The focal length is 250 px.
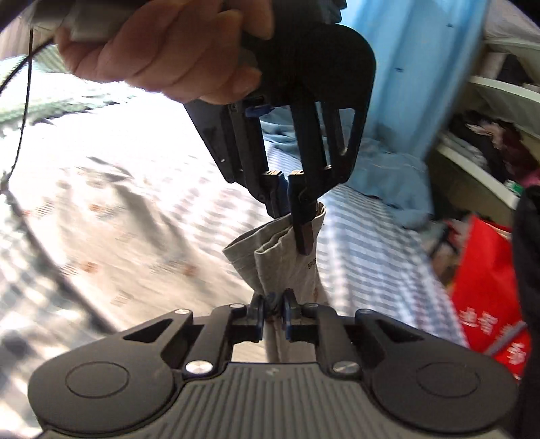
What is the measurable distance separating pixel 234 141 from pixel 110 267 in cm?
23.2

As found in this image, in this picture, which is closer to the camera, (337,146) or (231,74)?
(231,74)

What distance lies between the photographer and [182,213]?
0.393 meters

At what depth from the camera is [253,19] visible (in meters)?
0.073

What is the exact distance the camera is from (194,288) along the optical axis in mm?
292

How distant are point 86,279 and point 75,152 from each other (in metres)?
0.337

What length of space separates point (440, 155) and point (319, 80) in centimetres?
130.2

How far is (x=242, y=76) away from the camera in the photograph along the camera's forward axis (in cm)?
8.3

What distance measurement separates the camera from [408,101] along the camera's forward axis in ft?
3.413

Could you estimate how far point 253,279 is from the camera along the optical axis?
128 mm

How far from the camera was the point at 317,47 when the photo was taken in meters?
0.085

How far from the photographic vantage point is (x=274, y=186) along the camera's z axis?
0.142m

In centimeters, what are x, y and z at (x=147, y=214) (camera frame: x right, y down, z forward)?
(-18.1, -2.9, 33.2)

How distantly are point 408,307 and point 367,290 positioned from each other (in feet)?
0.339

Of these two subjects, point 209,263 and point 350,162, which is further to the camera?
point 209,263

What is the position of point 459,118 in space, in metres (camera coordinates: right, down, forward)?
(0.946, -0.589, 0.906)

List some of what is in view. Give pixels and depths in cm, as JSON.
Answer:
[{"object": "pants", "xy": [111, 216], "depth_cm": 31.4}]

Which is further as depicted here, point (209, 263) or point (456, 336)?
point (456, 336)
